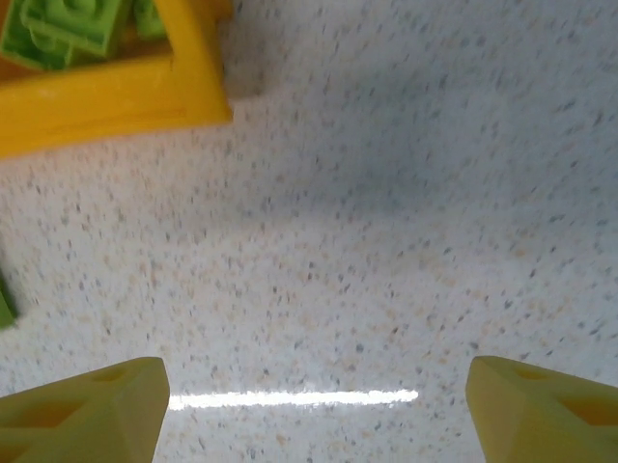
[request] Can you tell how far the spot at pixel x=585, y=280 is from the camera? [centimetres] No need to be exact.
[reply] 16 cm from the camera.
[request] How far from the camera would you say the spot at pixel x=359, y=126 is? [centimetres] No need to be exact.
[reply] I'd estimate 17 cm.
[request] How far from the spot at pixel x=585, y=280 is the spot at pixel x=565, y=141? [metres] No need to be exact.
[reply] The distance is about 0.06 m.
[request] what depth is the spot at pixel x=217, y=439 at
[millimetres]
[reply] Around 188 mm.
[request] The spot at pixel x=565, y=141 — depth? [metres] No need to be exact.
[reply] 0.15 m or so.
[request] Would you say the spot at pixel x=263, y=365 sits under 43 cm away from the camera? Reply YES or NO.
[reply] YES
